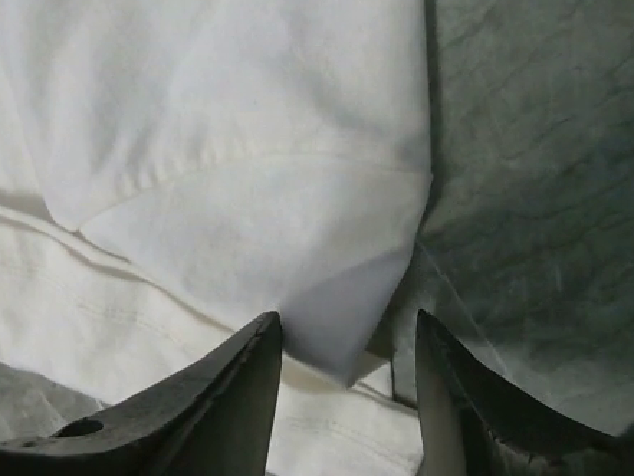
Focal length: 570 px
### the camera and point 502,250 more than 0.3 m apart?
no

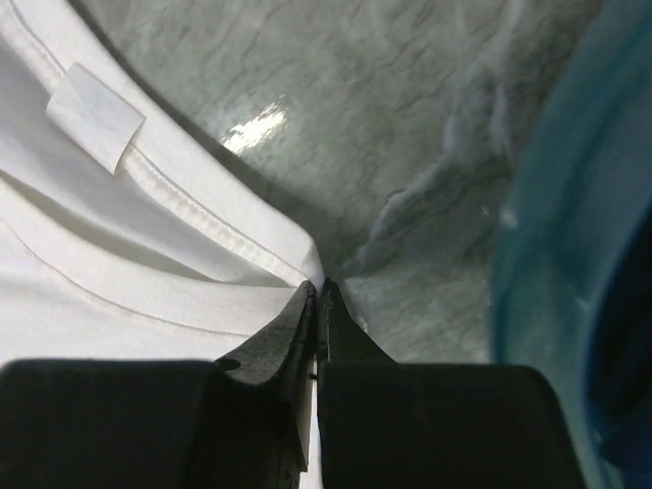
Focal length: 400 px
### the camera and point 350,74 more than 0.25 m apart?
no

